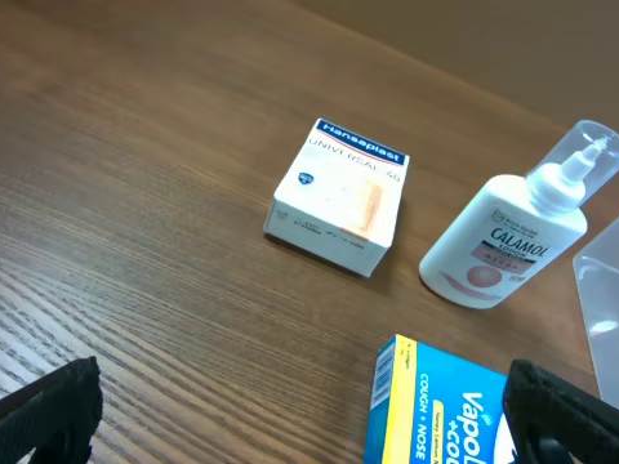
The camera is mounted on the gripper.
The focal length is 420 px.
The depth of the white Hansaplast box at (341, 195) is 278 mm.
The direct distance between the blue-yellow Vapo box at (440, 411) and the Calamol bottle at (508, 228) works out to 109 mm.
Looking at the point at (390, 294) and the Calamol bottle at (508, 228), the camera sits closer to the Calamol bottle at (508, 228).
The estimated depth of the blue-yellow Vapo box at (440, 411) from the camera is 207 mm.
